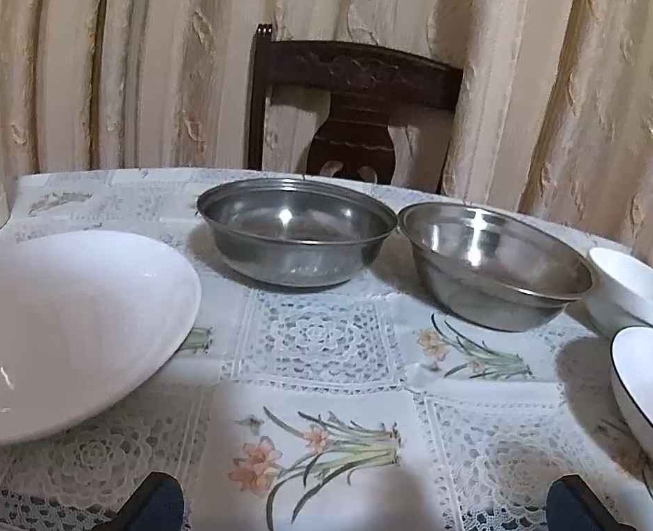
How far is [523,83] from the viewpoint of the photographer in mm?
624

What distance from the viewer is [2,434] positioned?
0.129m

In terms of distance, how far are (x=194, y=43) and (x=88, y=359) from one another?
701 mm

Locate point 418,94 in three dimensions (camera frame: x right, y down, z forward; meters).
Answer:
(0.157, -0.315, 0.724)

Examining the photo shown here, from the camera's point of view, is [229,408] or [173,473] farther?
[229,408]

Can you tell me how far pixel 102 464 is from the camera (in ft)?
0.505

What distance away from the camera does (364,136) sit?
0.767 metres

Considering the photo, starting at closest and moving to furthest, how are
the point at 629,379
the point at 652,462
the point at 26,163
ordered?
1. the point at 652,462
2. the point at 629,379
3. the point at 26,163

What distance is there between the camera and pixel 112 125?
707mm

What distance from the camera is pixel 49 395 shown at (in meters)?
0.181

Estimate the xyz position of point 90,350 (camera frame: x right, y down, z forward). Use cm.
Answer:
(-13.8, 4.2, 22.0)

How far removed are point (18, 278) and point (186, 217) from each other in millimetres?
175

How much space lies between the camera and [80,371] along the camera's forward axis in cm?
20.3

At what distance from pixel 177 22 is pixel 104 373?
2.108ft

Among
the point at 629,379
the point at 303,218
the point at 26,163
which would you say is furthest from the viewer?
the point at 26,163

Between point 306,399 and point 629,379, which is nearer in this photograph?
point 306,399

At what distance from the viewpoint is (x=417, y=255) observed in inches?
12.01

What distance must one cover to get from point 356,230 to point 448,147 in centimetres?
44.6

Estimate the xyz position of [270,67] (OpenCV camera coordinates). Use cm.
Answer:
(-10.7, -36.6, 72.7)

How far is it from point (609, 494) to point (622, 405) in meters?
0.056

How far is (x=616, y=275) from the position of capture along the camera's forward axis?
0.346 meters

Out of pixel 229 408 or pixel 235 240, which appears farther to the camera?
pixel 235 240

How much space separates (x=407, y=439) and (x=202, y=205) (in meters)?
0.210
